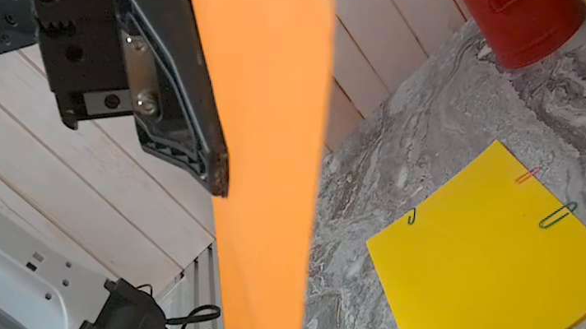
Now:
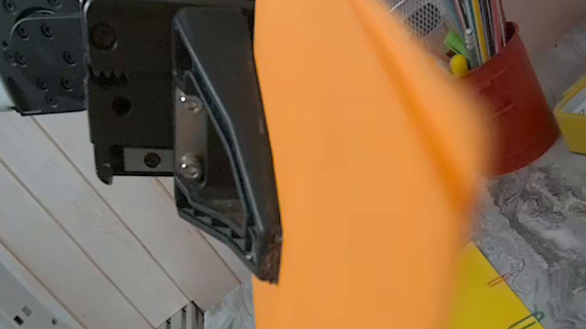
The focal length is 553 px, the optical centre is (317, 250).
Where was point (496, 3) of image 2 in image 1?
out of view
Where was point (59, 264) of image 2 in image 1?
[82, 213]
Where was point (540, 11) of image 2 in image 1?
out of view
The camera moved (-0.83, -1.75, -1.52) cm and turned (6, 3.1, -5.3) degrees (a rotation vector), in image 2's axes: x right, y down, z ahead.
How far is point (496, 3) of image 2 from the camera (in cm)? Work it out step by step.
Match in image 1: out of view, so can't triangulate
Depth by eye ≈ 55.2 cm
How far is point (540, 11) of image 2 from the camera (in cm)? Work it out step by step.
Match in image 1: out of view, so can't triangulate
Depth by eye ≈ 75.3 cm
